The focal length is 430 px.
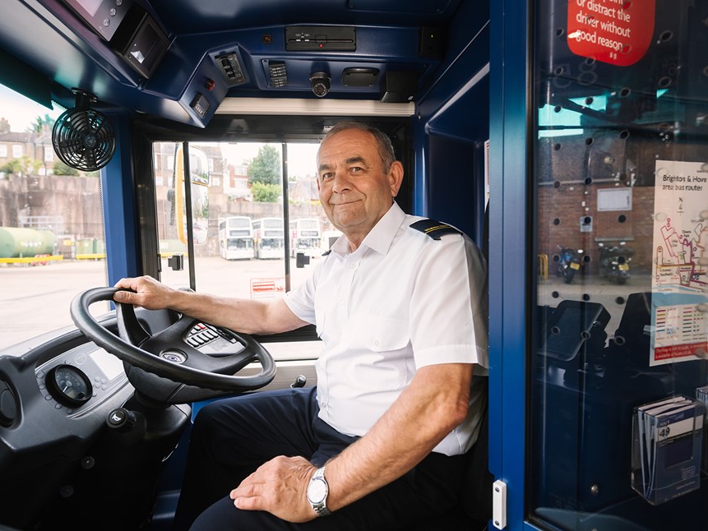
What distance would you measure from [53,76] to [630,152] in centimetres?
194

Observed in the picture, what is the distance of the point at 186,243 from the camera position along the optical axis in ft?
8.00

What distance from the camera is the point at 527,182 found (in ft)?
2.93

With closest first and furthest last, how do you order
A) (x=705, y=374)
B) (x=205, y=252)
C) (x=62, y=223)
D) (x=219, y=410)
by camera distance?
(x=705, y=374)
(x=219, y=410)
(x=62, y=223)
(x=205, y=252)

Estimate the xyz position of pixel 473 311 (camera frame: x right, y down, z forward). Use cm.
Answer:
(33, 13, 119)

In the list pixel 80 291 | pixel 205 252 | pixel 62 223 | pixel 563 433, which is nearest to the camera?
pixel 563 433

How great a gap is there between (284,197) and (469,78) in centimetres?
118

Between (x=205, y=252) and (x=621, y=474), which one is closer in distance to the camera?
(x=621, y=474)

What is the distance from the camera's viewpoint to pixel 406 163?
2463 mm

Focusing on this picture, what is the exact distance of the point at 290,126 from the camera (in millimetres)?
2377

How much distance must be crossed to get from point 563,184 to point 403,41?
1.23 metres

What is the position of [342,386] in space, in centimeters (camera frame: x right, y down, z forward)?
(-4, 40, 141)

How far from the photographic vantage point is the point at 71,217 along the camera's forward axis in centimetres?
216

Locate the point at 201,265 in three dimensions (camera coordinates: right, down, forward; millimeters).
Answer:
(-883, -2, 2473)

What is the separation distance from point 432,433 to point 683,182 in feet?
2.53

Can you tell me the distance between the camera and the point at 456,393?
1127 millimetres

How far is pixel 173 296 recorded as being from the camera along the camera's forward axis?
163cm

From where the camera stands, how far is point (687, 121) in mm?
761

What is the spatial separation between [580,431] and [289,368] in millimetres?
1756

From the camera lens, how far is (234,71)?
1.95m

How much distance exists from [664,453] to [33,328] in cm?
237

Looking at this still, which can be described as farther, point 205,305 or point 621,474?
point 205,305

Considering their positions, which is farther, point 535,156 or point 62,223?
point 62,223
